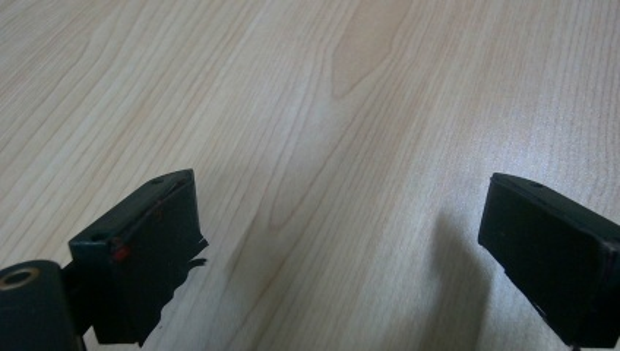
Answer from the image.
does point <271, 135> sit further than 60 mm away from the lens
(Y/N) Y.
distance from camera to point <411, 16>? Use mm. Roughly 143 mm.
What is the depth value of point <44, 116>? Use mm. Roughly 143 mm.
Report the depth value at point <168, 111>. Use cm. Roughly 13.7 cm.
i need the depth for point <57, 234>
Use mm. Roughly 120 mm.
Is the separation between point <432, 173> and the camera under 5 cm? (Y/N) N.
